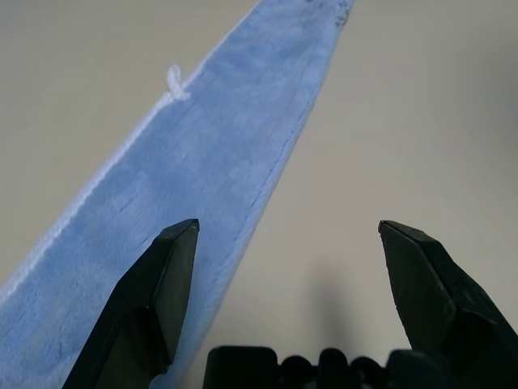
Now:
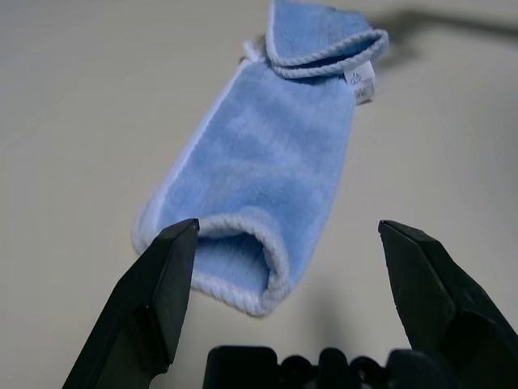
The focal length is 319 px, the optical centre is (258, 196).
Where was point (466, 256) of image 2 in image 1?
[447, 219]
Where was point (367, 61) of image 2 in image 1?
moved
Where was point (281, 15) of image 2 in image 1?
out of view
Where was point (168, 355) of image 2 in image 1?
on the gripper
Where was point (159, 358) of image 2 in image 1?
on the gripper
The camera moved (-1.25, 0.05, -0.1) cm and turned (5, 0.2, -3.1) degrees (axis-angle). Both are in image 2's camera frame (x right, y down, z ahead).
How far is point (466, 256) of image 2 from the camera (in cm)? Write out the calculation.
Match in image 1: (447, 219)
Lens distortion: small
With the camera's turn undone = (447, 219) rotated by (-5, -0.2, 3.1) degrees = (445, 257)
Shift in x = 445 - 466 = -21 px
Pixels from centre = 445 - 258 = 187 px
Depth = (focal length × move right - pixels from centre × move ahead) / shift = (319 × (-1.25) - 187 × (-0.1)) / (-21) = (-398.75 - (-18.7)) / (-21) = -380.05 / (-21) = 18.1 cm
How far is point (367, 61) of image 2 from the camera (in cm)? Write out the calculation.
Match in image 1: it moved, so can't triangulate
Depth by eye ≈ 21.6 cm
